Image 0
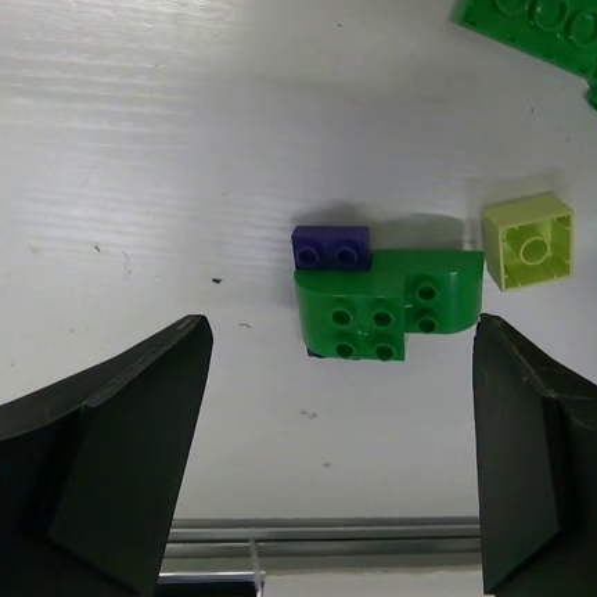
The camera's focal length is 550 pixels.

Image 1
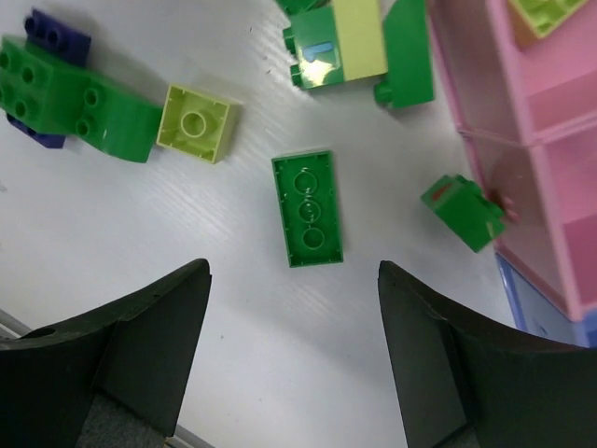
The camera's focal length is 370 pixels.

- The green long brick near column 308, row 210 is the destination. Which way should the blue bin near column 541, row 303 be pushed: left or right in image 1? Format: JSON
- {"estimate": "left"}
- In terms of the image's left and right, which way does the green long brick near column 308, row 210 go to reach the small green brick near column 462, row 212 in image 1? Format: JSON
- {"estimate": "right"}
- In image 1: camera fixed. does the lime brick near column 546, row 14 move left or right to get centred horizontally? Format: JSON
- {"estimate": "left"}
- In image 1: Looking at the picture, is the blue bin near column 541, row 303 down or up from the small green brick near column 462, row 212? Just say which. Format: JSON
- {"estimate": "down"}
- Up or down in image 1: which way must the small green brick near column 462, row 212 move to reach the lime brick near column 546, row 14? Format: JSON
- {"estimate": "up"}
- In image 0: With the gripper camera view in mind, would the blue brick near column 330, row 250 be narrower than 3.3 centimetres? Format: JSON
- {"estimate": true}
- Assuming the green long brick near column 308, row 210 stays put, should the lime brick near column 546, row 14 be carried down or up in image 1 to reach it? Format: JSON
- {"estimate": "down"}
